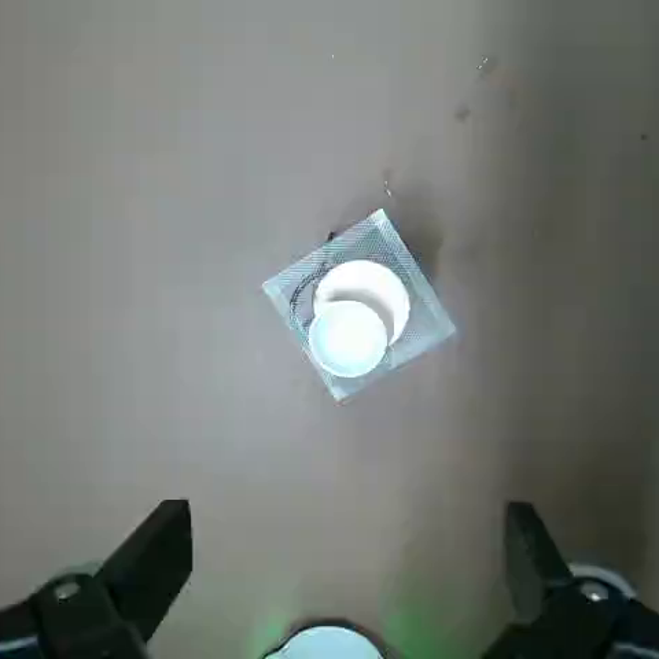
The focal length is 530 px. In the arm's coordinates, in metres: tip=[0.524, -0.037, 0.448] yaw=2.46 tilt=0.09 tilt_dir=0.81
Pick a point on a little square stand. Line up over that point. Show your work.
Little square stand: pixel (422, 330)
Where the gripper would land: (378, 320)
Offset right in the picture ≈ 0.037 m
Offset up in the picture ≈ -0.012 m
Picture right, in the arm's axes = (cos(yaw), sin(yaw)) = (cos(2.46), sin(2.46)) = (-0.777, 0.630)
Picture up, in the arm's axes = (-sin(yaw), cos(yaw)) = (-0.630, -0.777)
Move = offset right × picture right + offset up × picture up = 0.037 × (-0.777, 0.630) + (-0.012) × (-0.630, -0.777) = (-0.021, 0.033) m
Target = tip + move = (0.524, -0.037) + (-0.021, 0.033) = (0.503, -0.004) m
Distance to move = √((-0.021)² + 0.033²) = 0.039 m
Lined up before moving (within 0.02 m)? 0.039 ≥ 0.02, so no
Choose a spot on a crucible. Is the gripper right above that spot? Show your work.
Crucible: pixel (354, 316)
Where the gripper would land: (378, 320)
Offset right in the picture ≈ -0.021 m
Offset up in the picture ≈ 0.004 m
Picture right, in the arm's axes = (cos(yaw), sin(yaw)) = (cos(2.46), sin(2.46)) = (-0.777, 0.630)
Picture up, in the arm's axes = (-sin(yaw), cos(yaw)) = (-0.630, -0.777)
Move = offset right × picture right + offset up × picture up = -0.021 × (-0.777, 0.630) + 0.004 × (-0.630, -0.777) = (0.014, -0.016) m
Target = tip + move = (0.524, -0.037) + (0.014, -0.016) = (0.538, -0.053) m
Distance to move = √(0.014² + (-0.016)²) = 0.021 m
Lined up (within 0.02 m)? 0.021 ≥ 0.02, so no
